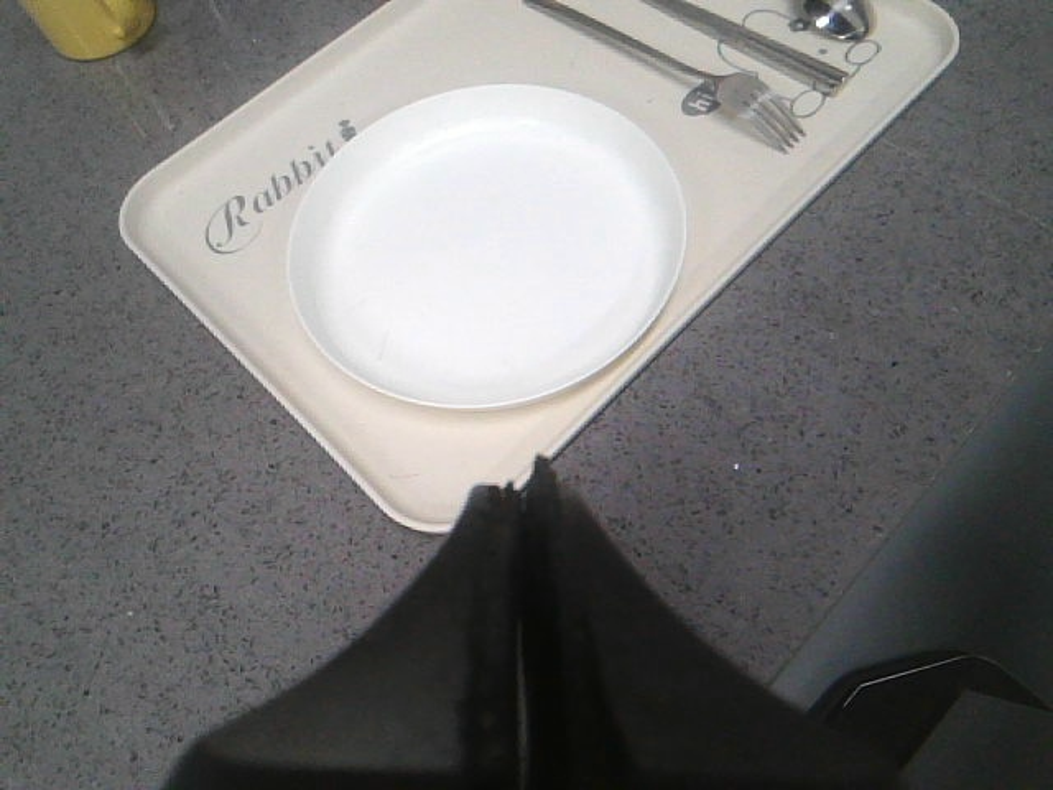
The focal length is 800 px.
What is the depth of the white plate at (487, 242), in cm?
37.0
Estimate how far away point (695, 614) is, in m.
0.298
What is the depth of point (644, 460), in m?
0.330
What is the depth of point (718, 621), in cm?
29.6
